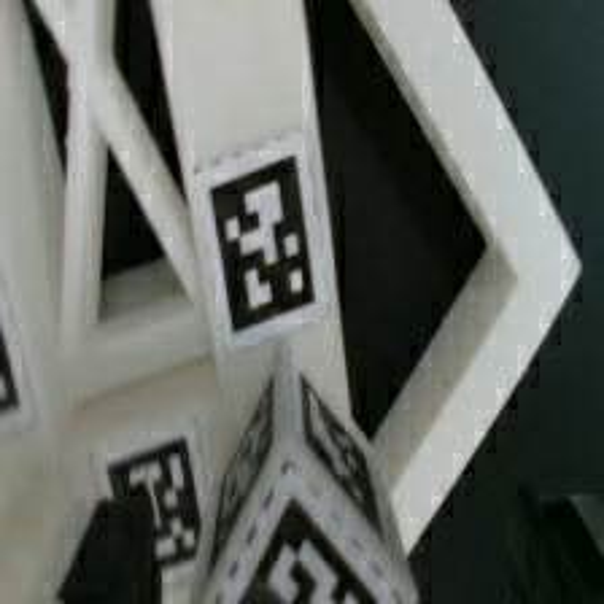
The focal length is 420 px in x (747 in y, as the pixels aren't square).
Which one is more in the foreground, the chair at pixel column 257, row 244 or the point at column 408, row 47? Going with the chair at pixel column 257, row 244.
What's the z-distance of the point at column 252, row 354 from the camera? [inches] Depth: 4 inches.
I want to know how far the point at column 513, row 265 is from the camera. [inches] Its depth is about 7 inches.
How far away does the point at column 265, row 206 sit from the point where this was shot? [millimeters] Around 95 millimeters.
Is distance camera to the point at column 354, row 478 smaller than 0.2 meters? Yes.
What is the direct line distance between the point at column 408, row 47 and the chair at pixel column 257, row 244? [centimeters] Approximately 9 centimeters.
